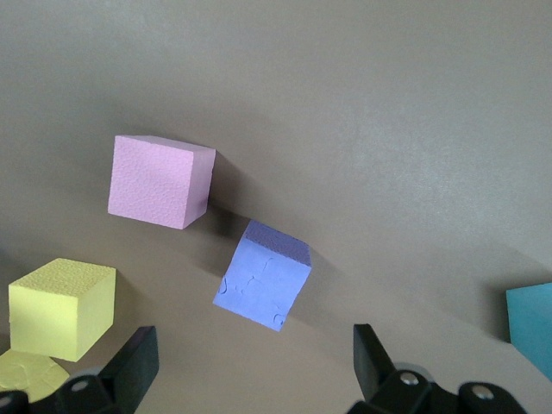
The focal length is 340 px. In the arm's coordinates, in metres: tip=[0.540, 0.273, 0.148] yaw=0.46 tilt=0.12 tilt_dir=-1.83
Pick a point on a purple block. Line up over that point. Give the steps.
Purple block: at (263, 275)
Where the gripper would land: (272, 261)
Offset right in the image ~ -0.006 m
Offset up in the image ~ -0.013 m
Image right, in the arm's axes = (cos(yaw), sin(yaw)) = (cos(0.46), sin(0.46)) = (0.896, 0.444)
Image up, in the arm's axes = (-sin(yaw), cos(yaw)) = (-0.444, 0.896)
Move = offset right * image right + offset up * image up = -0.006 * (0.896, 0.444) + (-0.013) * (-0.444, 0.896) = (0.000, -0.014) m
New position = tip + move = (0.540, 0.273) + (0.000, -0.014) = (0.540, 0.259) m
Distance to move = sqrt(0.000**2 + (-0.014)**2) = 0.014 m
Already lined up (within 0.02 m)? 0.014 < 0.02, so yes
